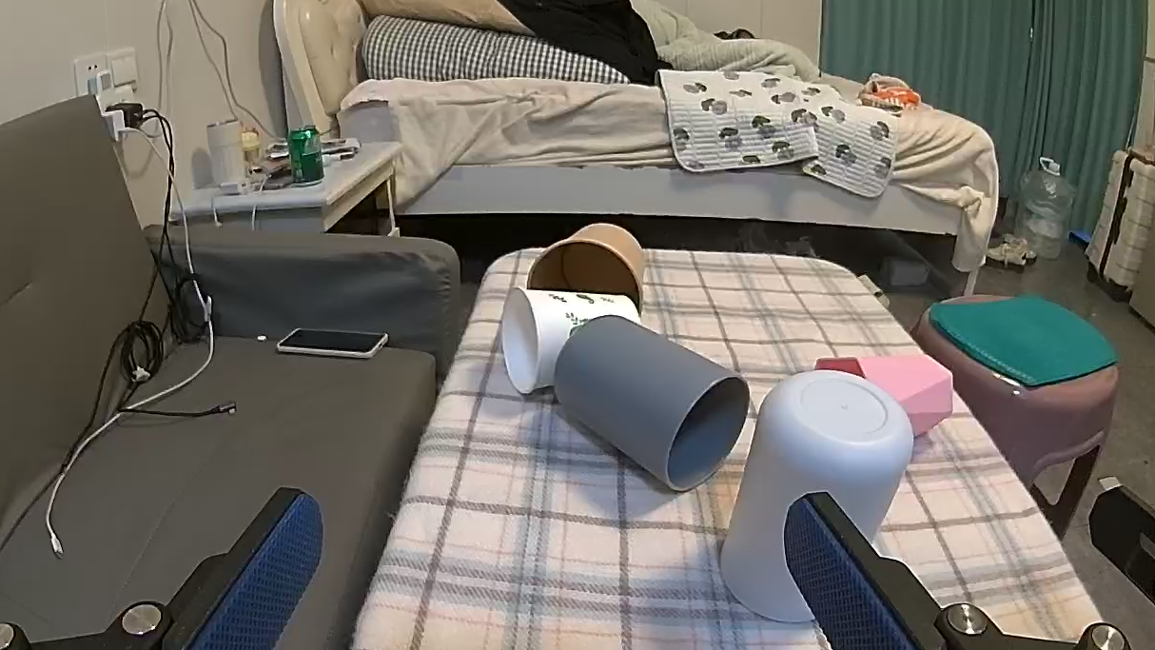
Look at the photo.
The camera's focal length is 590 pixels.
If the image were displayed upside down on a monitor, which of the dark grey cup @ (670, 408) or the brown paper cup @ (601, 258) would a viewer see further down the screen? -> the brown paper cup
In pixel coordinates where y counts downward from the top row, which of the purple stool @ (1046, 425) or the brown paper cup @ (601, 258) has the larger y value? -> the purple stool
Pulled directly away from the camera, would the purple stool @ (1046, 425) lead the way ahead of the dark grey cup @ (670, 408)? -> yes
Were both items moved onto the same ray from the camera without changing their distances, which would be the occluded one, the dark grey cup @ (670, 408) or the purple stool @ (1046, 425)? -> the purple stool
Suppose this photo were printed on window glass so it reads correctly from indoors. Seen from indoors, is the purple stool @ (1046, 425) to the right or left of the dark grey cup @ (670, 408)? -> right
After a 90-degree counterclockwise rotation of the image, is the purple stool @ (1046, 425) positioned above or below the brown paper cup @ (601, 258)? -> above
